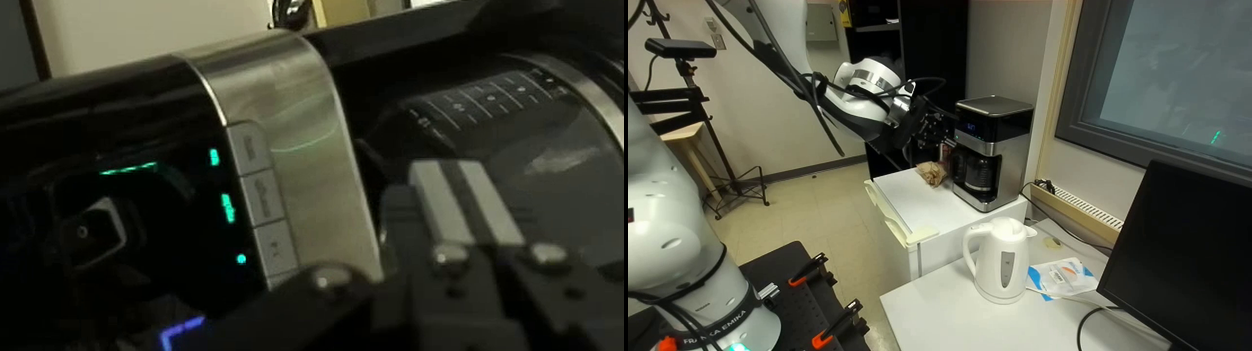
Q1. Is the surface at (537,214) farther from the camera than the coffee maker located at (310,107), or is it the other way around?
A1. The surface at (537,214) is the farther one.

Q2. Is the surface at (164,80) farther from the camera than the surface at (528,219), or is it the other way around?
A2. The surface at (528,219) is the farther one.

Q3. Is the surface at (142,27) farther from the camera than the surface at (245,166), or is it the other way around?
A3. The surface at (142,27) is the farther one.

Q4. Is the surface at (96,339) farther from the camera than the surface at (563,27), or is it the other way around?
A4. The surface at (563,27) is the farther one.

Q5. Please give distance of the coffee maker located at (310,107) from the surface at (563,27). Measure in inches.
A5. roughly 7.8 in

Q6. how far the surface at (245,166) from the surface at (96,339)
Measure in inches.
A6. approx 2.7 in

